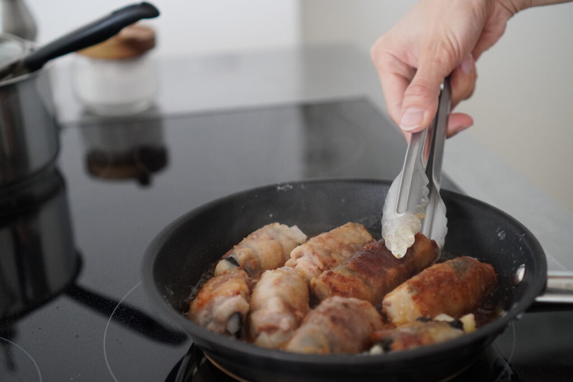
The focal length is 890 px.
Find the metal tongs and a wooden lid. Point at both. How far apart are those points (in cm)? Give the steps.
Metal tongs: at (418, 187), depth ≈ 69.3 cm
Wooden lid: at (123, 44), depth ≈ 104.5 cm
Difference in the image plane ≈ 33.8 cm
Depth difference = 104.5 − 69.3 = 35.2 cm
Total distance = √(difference in the image plane² + depth difference²) = √(33.8² + 35.2²) = 48.8 cm
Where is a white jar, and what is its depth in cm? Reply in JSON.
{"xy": [118, 73], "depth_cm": 108.5}
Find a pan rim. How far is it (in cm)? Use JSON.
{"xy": [332, 358], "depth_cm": 53.4}
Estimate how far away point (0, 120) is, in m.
0.855
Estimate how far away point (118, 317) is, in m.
0.700
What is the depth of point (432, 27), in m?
0.808
